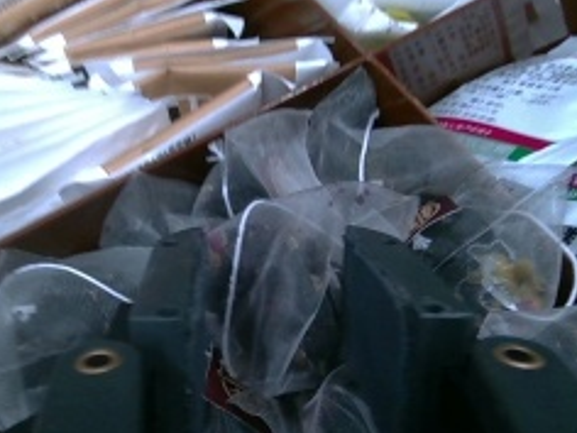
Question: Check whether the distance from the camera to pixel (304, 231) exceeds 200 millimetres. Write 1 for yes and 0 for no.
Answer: 0

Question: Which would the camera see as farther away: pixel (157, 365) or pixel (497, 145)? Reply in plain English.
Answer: Seen from the camera, of pixel (157, 365) and pixel (497, 145) the further one is pixel (497, 145).

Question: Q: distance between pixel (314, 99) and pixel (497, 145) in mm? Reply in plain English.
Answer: A string stretched from pixel (314, 99) to pixel (497, 145) would measure 49 millimetres.

